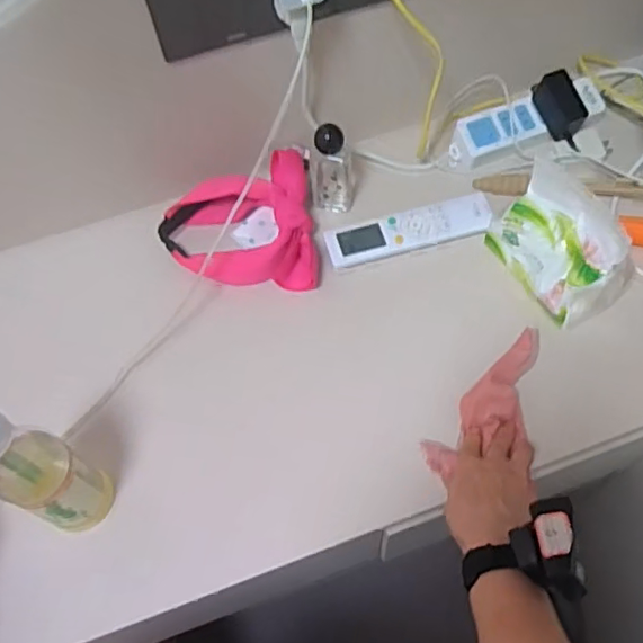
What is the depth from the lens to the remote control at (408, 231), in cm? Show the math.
Edge pixels: (326, 252), (492, 210)
Real span across the view ≈ 19.4 cm
Span in pixels = √((492 - 326)² + (252 - 210)²) = 171 px
Focal length ≈ 650 px
Depth = focal length · real span / span in pixels = 650 · 19.4 / 171 = 73.7 cm
